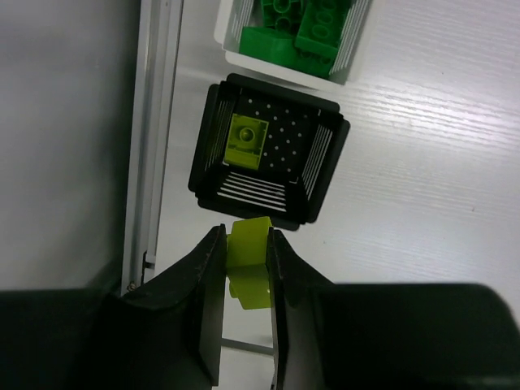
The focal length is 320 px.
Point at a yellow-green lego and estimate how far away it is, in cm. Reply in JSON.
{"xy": [249, 241], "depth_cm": 14.7}
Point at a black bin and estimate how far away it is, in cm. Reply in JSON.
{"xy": [323, 162], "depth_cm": 20.1}
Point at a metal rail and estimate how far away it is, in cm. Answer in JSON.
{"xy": [154, 122], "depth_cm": 33.5}
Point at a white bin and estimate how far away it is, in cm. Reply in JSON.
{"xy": [229, 37], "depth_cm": 19.1}
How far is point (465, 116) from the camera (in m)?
0.281
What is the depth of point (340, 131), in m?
0.187
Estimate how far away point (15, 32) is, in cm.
21.3
